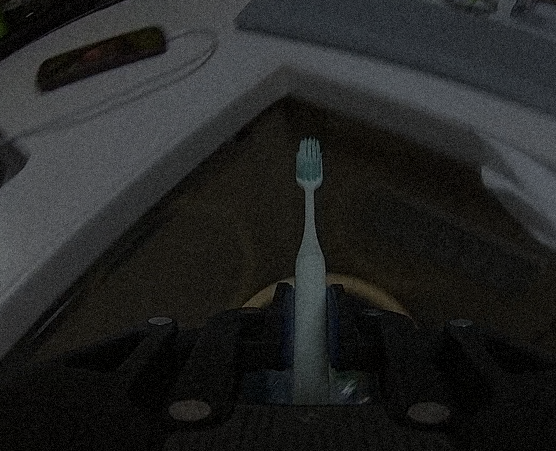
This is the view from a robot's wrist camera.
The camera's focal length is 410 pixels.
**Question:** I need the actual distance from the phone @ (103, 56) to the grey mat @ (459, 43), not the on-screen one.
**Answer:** 40.1 centimeters

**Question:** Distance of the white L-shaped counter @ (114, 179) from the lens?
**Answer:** 29.0 centimeters

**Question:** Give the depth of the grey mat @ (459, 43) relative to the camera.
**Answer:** 38.0 centimeters

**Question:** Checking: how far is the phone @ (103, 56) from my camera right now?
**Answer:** 40.8 centimeters

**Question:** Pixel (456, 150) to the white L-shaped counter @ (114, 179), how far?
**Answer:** 28.7 centimeters

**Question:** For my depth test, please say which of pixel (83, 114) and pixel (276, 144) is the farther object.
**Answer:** pixel (276, 144)

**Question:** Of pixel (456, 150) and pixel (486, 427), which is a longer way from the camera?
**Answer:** pixel (456, 150)

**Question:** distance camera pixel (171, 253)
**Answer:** 38.7 centimeters

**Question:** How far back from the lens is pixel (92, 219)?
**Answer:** 27.1 centimeters

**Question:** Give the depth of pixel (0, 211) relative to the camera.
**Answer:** 27.5 centimeters

